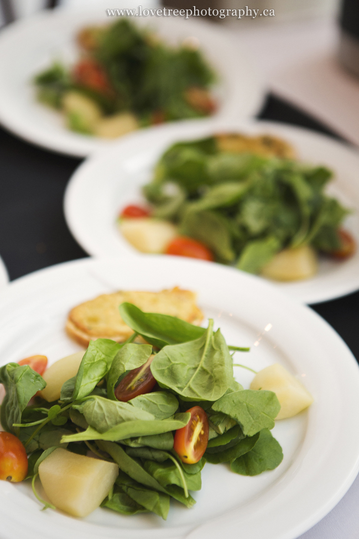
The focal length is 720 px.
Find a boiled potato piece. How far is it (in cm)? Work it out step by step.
Position in the image: (76, 481)
Edge pixels: (38, 473), (110, 487)
Size in the image = √((110 - 38)² + (487 - 473)²) = 73 px
True size ≈ 3.5 cm
Depth = focal length × true size / size in the image = 720 × 3.5 / 73 = 34.5 cm
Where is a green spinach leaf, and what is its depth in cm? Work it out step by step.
Position in the image: (159, 326)
Edge pixels: (120, 314), (197, 338)
Size in the image = √((197 - 120)² + (338 - 314)²) = 81 px
True size ≈ 4.5 cm
Depth = focal length × true size / size in the image = 720 × 4.5 / 81 = 40.0 cm
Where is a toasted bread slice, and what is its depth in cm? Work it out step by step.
Position in the image: (112, 321)
Edge pixels: (66, 325), (195, 300)
Size in the image = √((195 - 66)² + (325 - 300)²) = 131 px
True size ≈ 8.2 cm
Depth = focal length × true size / size in the image = 720 × 8.2 / 131 = 45.1 cm
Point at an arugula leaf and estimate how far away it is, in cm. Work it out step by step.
Position in the image: (131, 429)
Edge pixels: (61, 440), (188, 420)
Size in the image = √((188 - 61)² + (440 - 420)²) = 129 px
True size ≈ 6.1 cm
Depth = focal length × true size / size in the image = 720 × 6.1 / 129 = 34.0 cm
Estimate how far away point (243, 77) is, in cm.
79.2
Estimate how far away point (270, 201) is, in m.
0.571
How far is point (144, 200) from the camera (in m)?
0.635
